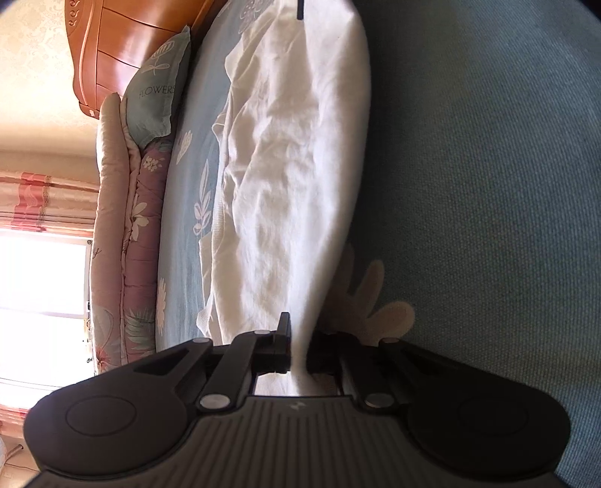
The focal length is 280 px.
Let me check the distance from the surface at (421, 179) to the surface at (83, 220).
A. 3702 millimeters B. 2425 millimeters C. 1588 millimeters
B
I'd like to know the distance between the surface at (96, 185) and the surface at (467, 131).
A. 4768 millimeters B. 17452 millimeters C. 9122 millimeters D. 2492 millimeters
D
Tell me which of the surface at (467, 131) and the surface at (78, 375) is more distant from the lens.
A. the surface at (467, 131) B. the surface at (78, 375)
B
How far away from the viewer does the surface at (152, 246) sit?
A. 176 millimeters B. 364 millimeters C. 1555 millimeters D. 753 millimeters
D
Does the gap between the lens and the surface at (465, 275) exceed 60 millimeters?
A. Yes B. No
A
Report the depth value at the surface at (421, 179).
A. 77 millimeters B. 171 millimeters C. 115 millimeters D. 256 millimeters
C
Need depth of the surface at (83, 220) from the camera.
A. 1746 millimeters B. 3101 millimeters
A
